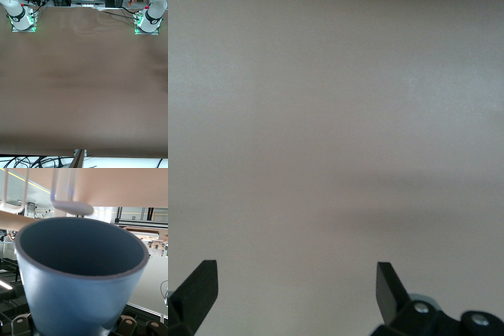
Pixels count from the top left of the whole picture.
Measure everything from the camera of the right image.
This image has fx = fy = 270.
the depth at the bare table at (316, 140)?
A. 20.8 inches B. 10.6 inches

A.

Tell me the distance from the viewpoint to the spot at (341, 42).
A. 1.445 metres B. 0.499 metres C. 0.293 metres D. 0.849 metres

B.

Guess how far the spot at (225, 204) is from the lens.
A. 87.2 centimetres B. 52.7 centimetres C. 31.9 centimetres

B.

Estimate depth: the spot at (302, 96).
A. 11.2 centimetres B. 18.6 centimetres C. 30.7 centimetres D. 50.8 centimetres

D.

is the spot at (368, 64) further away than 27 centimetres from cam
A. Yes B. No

A.

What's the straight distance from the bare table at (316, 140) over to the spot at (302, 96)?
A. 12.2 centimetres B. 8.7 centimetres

B.

